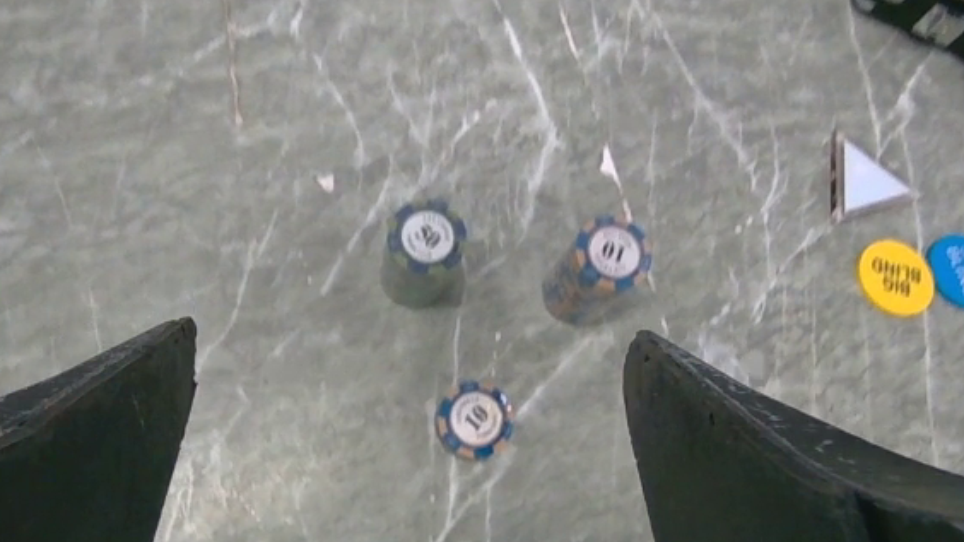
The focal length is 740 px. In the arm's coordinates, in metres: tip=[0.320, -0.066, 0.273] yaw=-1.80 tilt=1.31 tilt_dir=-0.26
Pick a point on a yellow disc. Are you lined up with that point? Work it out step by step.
Yellow disc: at (894, 276)
Where the gripper would land if lowered vertically: (363, 487)
Gap right in the image ≈ 0.327 m
Gap up in the image ≈ 0.134 m
Image right, in the arm's axes = (cos(yaw), sin(yaw)) = (cos(-1.80), sin(-1.80)) = (-0.227, -0.974)
Image up, in the arm's axes = (-sin(yaw), cos(yaw)) = (0.974, -0.227)
Move = gap right × image right + gap up × image up = 0.327 × (-0.227, -0.974) + 0.134 × (0.974, -0.227) = (0.056, -0.349) m
Target = tip + move = (0.320, -0.066) + (0.056, -0.349) = (0.376, -0.415) m
Length of the move = √(0.056² + (-0.349)²) = 0.353 m
Lined up (within 0.02 m)? 0.353 ≥ 0.02, so no
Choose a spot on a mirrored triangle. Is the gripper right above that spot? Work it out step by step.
Mirrored triangle: at (869, 188)
Where the gripper would land if lowered vertically: (363, 487)
Gap right in the image ≈ 0.321 m
Gap up in the image ≈ 0.194 m
Image right, in the arm's axes = (cos(yaw), sin(yaw)) = (cos(-1.80), sin(-1.80)) = (-0.227, -0.974)
Image up, in the arm's axes = (-sin(yaw), cos(yaw)) = (0.974, -0.227)
Move = gap right × image right + gap up × image up = 0.321 × (-0.227, -0.974) + 0.194 × (0.974, -0.227) = (0.116, -0.357) m
Target = tip + move = (0.320, -0.066) + (0.116, -0.357) = (0.436, -0.423) m
Length of the move = √(0.116² + (-0.357)²) = 0.375 m
Lined up (within 0.02 m)? 0.375 ≥ 0.02, so no
